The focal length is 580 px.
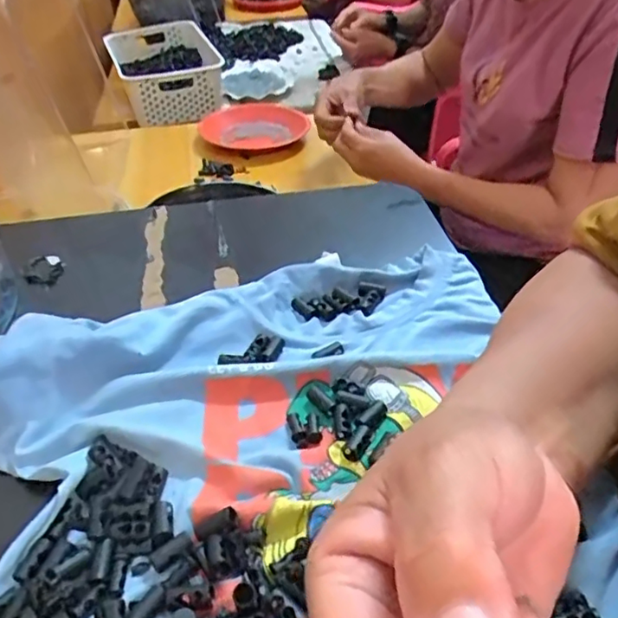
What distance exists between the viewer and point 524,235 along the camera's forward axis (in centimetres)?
84.8

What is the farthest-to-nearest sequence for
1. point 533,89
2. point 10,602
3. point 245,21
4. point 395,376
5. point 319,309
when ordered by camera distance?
point 245,21
point 533,89
point 319,309
point 395,376
point 10,602

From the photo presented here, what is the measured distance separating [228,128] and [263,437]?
35.02 inches

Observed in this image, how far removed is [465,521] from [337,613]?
39 millimetres

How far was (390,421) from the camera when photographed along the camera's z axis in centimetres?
30.5

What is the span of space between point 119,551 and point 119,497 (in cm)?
2.4

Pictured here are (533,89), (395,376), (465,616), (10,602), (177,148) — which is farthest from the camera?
(177,148)

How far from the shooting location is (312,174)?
973 mm

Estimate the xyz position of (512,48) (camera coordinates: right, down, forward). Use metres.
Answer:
(0.280, -0.359, 0.801)

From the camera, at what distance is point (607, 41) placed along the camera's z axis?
2.118 feet

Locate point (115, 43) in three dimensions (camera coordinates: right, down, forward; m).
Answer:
(-0.457, -0.627, 1.376)

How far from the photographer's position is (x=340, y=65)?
1.41 metres

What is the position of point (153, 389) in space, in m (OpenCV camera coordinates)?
(-0.085, 0.044, 0.319)

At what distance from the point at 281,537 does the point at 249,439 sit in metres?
0.06

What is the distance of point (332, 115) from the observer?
35.30 inches

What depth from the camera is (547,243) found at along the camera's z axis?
2.778ft

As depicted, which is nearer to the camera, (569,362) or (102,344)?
(569,362)

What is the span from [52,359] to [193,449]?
0.288 ft

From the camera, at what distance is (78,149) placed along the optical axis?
3.317ft

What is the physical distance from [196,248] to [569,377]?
0.29 meters

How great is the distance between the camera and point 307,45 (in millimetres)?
1608

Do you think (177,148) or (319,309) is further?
(177,148)

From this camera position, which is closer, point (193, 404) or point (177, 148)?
point (193, 404)
